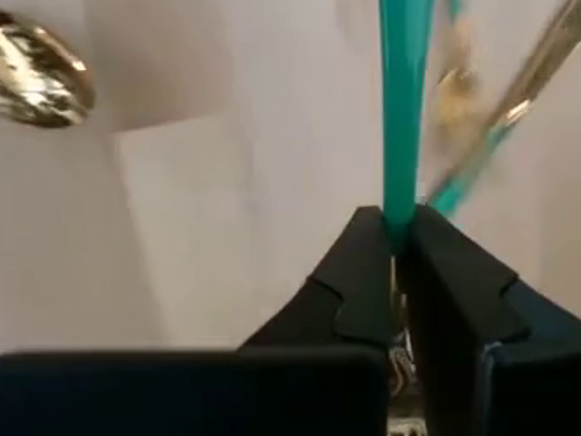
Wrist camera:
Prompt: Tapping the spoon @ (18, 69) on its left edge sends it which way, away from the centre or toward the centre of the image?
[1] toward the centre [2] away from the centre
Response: [1] toward the centre

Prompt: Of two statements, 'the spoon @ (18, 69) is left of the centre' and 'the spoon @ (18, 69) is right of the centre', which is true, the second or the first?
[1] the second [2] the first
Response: [2] the first

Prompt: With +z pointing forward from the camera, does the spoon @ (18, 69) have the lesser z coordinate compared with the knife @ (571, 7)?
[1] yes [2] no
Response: [1] yes

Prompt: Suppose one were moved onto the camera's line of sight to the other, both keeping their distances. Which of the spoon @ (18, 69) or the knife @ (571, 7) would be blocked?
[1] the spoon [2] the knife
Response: [2] the knife

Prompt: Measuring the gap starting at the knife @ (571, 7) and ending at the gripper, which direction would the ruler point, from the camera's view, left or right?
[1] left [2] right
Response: [1] left

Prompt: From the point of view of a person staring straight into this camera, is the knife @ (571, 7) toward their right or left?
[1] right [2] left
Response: [2] left

